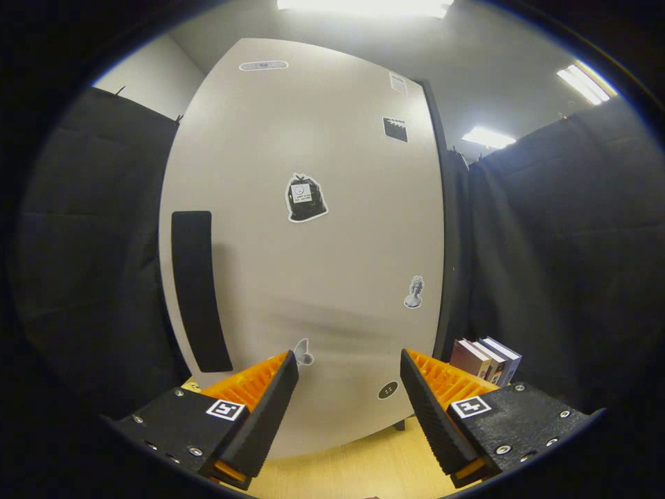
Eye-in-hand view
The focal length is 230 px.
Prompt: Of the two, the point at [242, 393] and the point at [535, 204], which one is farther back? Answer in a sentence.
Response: Out of the point at [242, 393] and the point at [535, 204], the one further from the camera is the point at [535, 204].

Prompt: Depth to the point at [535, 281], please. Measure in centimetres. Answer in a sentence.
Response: In camera coordinates, the point at [535, 281] has a depth of 75.7cm.

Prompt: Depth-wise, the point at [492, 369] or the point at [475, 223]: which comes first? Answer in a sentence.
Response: In the depth comparison of the point at [492, 369] and the point at [475, 223], the closer one is the point at [492, 369].

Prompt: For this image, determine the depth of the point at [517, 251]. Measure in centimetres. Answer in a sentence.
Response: By my estimate, the point at [517, 251] is 90.4cm from the camera.

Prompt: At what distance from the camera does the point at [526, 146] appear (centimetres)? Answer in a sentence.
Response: The picture puts the point at [526, 146] at a depth of 75.8cm.

